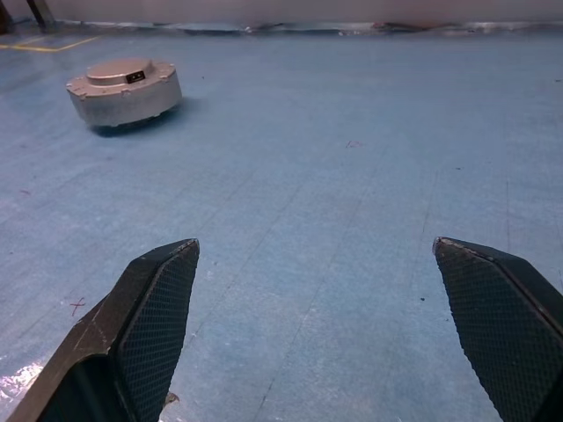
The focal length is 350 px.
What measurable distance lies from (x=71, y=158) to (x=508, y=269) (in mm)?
328

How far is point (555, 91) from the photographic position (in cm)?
29.5

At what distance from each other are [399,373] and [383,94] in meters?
0.278

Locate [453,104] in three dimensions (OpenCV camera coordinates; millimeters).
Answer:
(154, -93, 300)

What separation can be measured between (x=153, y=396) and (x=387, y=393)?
8.8 cm

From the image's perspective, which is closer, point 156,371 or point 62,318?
point 156,371

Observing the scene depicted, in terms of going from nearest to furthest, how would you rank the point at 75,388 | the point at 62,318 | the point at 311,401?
the point at 75,388 → the point at 311,401 → the point at 62,318

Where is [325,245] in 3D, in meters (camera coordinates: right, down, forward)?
(0.026, 0.018, 0.183)

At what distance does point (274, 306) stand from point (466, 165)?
159 millimetres

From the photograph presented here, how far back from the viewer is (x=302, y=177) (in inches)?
9.30

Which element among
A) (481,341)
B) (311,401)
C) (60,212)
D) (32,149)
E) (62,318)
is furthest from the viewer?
(32,149)

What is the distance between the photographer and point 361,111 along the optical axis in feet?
1.022

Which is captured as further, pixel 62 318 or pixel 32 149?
pixel 32 149

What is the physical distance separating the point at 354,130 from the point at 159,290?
24.1 centimetres

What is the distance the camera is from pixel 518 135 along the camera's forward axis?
0.246m

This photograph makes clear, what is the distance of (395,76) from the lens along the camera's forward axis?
1.214 feet

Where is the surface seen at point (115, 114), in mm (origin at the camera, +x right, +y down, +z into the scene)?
(-150, -90, 322)

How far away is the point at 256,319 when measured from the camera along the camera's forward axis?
0.152 metres

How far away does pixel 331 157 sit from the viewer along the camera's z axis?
0.829 feet

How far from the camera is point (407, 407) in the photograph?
116 mm

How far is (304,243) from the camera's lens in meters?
0.186
